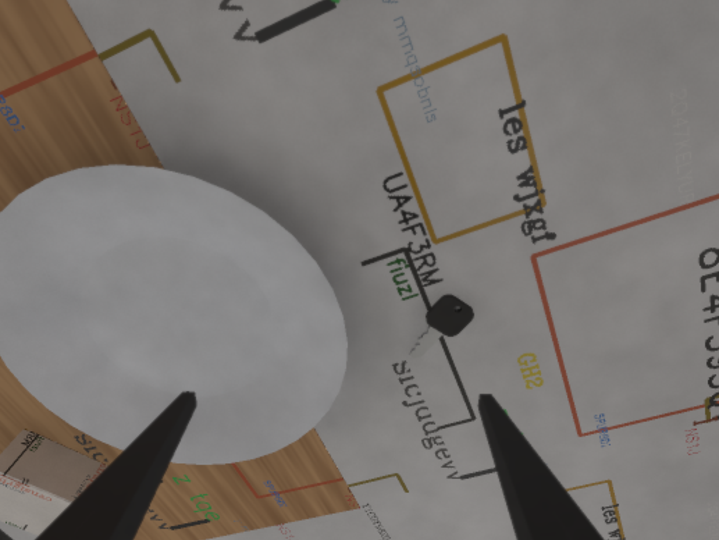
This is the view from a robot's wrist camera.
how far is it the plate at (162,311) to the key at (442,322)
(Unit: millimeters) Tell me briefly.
Around 154 millimeters.

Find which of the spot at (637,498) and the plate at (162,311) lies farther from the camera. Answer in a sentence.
I'd go with the spot at (637,498).

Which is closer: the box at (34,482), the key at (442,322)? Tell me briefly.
The key.

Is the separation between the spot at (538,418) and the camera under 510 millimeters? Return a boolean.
True

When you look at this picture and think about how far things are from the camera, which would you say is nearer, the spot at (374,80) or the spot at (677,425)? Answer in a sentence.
The spot at (374,80) is nearer.

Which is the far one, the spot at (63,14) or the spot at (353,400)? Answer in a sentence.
The spot at (353,400) is deeper.

